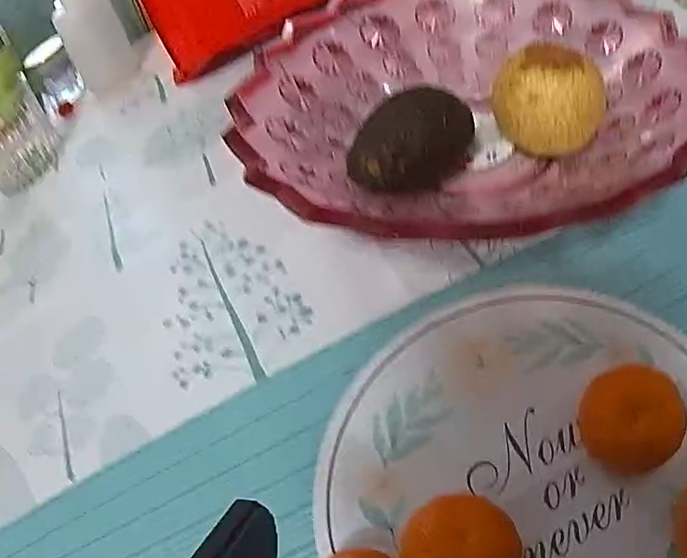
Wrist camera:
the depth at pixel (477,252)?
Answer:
~29.8 cm.
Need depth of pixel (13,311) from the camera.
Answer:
~37.6 cm.
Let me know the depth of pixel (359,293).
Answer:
~30.0 cm.
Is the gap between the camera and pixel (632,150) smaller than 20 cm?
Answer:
No.
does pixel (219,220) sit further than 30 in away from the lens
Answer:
No.
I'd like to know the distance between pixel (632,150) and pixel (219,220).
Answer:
~25.4 cm.
